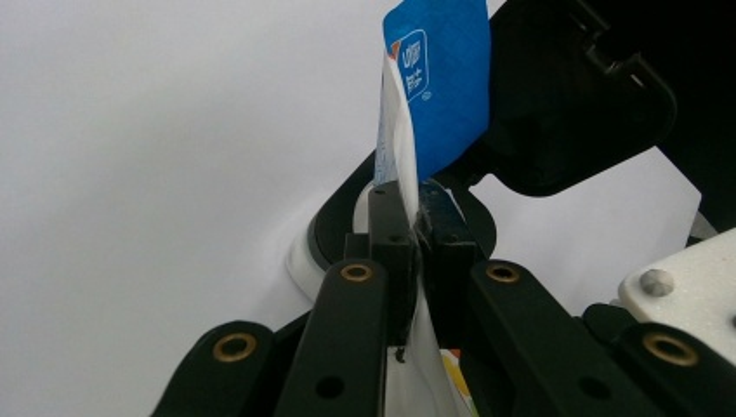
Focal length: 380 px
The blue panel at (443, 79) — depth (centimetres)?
approx. 12.7 centimetres
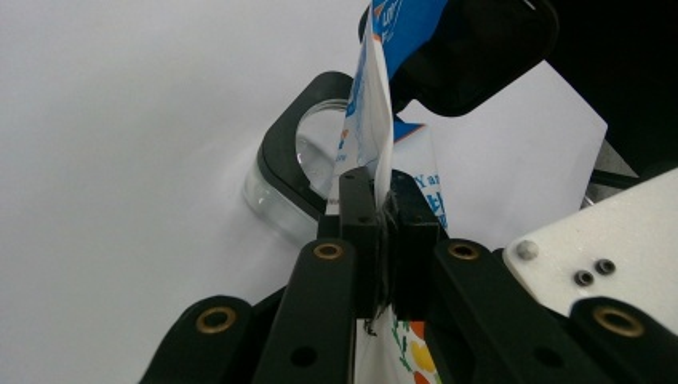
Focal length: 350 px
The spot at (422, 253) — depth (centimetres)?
approx. 8.3 centimetres
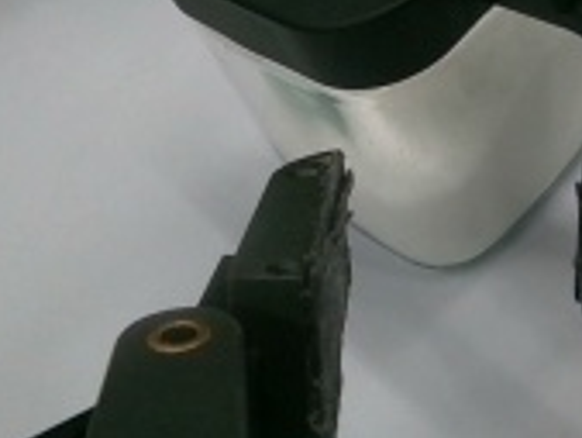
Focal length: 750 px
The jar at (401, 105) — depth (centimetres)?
approx. 13.0 centimetres
